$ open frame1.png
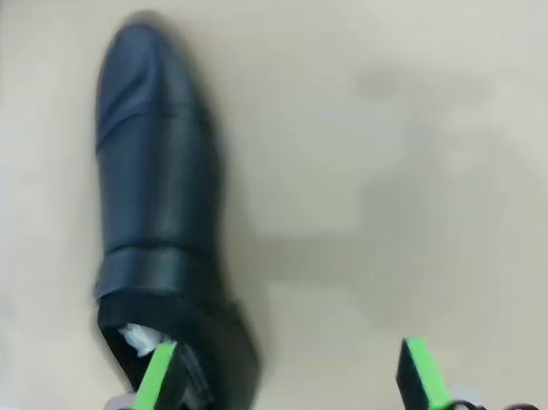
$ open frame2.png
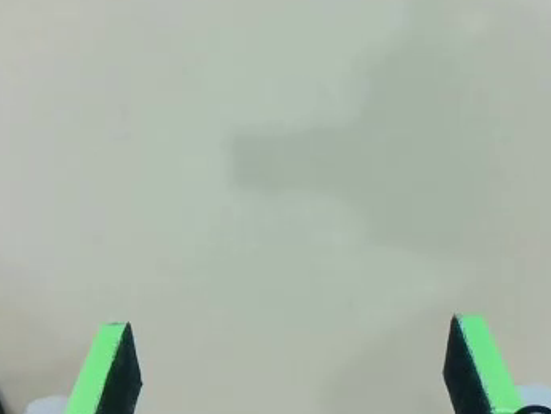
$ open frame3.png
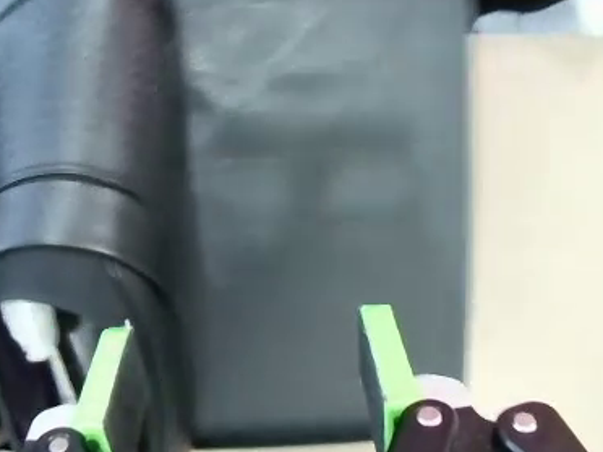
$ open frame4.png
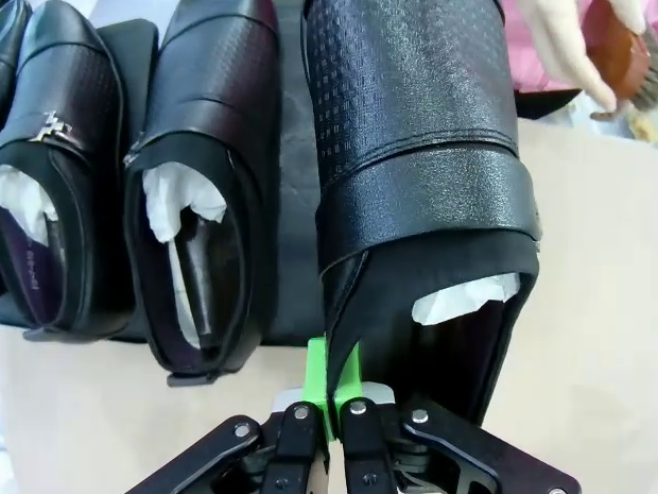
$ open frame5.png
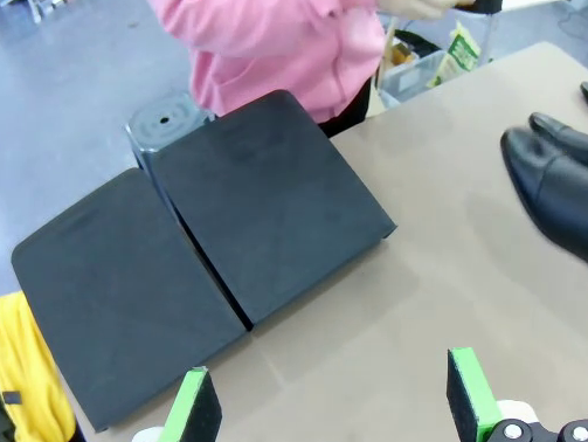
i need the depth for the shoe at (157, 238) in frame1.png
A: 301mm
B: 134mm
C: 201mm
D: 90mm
C

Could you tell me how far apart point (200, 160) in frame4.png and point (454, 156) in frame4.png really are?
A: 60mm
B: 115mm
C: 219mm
B

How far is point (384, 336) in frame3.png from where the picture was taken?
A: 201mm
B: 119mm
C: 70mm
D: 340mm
B

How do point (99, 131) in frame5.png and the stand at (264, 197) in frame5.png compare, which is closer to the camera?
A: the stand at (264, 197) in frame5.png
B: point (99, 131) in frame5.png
A

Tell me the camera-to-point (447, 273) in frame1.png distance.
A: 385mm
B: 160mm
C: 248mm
C

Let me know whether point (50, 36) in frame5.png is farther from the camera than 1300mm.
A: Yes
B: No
A

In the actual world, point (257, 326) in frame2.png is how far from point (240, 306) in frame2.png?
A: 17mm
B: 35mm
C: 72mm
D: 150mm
A

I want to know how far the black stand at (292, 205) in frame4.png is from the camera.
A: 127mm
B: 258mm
B

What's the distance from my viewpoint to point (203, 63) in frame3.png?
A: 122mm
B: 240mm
B

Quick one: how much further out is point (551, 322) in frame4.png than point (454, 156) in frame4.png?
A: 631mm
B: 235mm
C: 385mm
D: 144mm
B

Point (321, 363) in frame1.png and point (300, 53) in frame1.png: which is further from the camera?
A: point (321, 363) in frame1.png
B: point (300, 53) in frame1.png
A

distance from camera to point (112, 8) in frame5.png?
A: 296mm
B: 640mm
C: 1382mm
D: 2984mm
D

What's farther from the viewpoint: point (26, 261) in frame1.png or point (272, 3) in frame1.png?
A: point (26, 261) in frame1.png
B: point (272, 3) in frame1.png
A

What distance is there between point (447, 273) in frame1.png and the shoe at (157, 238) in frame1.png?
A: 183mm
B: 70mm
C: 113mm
A

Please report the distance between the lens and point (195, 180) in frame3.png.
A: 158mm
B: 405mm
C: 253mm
C

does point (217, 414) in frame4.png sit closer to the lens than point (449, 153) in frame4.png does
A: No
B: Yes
A

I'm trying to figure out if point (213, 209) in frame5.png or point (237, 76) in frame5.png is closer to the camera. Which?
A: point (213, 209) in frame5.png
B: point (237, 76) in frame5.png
A

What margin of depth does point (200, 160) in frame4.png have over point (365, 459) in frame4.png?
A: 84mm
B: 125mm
A

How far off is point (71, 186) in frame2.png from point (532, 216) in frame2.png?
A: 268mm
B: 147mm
A

